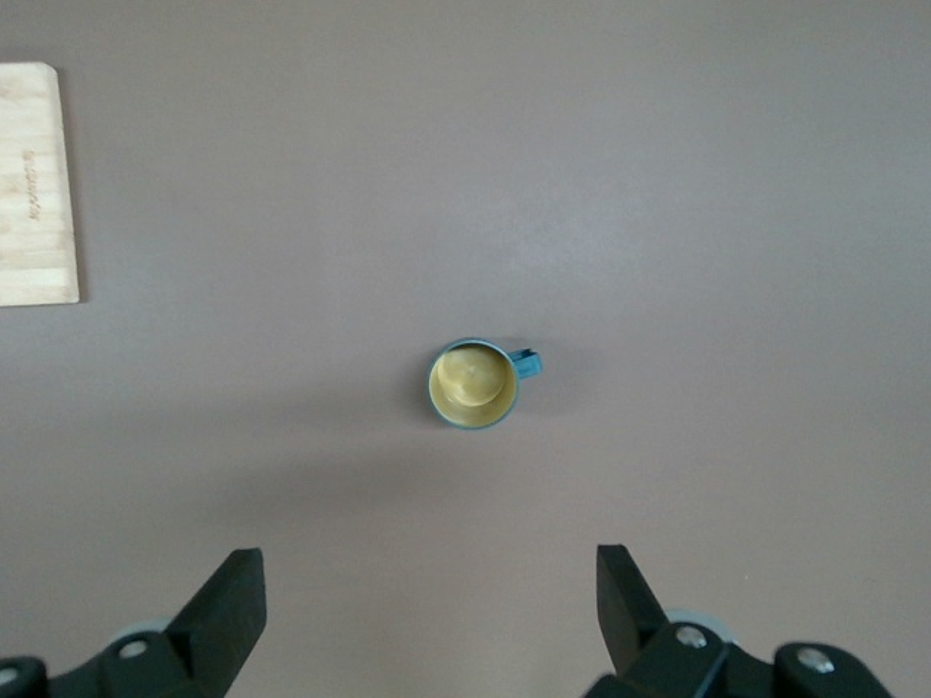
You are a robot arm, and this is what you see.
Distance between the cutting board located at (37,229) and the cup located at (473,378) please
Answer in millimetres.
approx. 472 millimetres

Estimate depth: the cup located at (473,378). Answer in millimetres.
approx. 588 millimetres

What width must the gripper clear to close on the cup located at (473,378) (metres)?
approx. 0.091 metres

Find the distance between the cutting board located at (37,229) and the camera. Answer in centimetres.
approx. 57.0 centimetres

